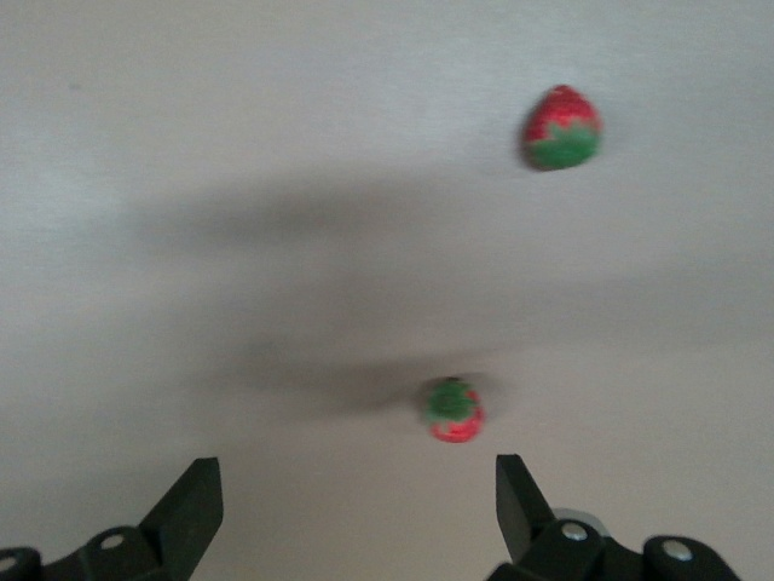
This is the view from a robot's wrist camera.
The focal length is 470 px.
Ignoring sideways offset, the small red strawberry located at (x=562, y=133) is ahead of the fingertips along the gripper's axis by 4.6 cm.
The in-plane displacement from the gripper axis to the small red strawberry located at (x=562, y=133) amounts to 8.4 cm to the right and 12.2 cm up.
